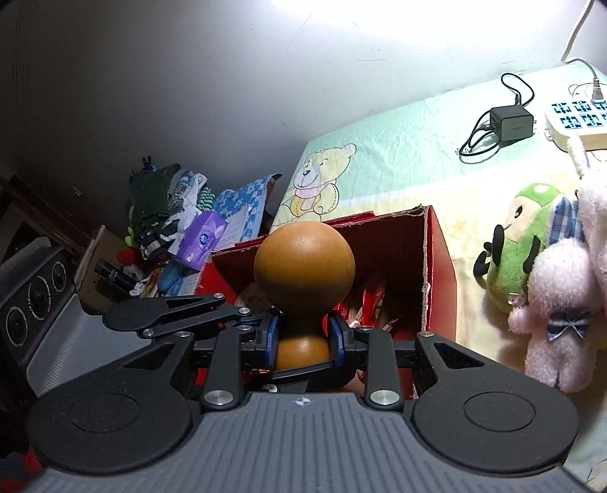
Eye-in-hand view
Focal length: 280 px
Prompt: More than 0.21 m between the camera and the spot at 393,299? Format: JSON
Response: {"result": true}

